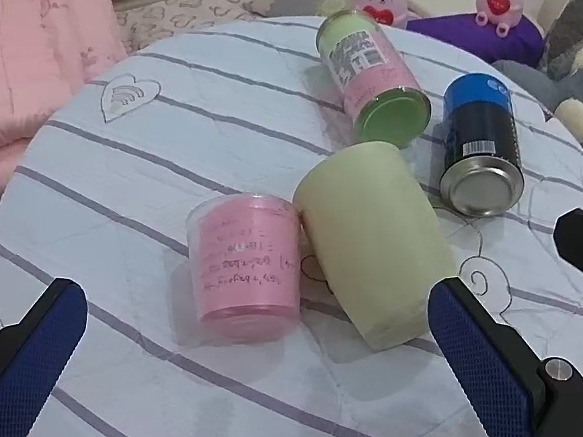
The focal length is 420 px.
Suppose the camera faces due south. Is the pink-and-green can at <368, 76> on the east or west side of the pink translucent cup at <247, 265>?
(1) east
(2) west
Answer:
(2) west
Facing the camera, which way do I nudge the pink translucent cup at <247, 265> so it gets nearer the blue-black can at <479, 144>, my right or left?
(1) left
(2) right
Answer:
(1) left
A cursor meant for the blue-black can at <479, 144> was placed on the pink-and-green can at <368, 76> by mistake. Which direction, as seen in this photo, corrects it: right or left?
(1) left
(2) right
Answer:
(2) right
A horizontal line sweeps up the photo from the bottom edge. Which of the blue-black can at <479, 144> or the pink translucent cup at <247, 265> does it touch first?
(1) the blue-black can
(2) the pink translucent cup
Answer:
(2) the pink translucent cup
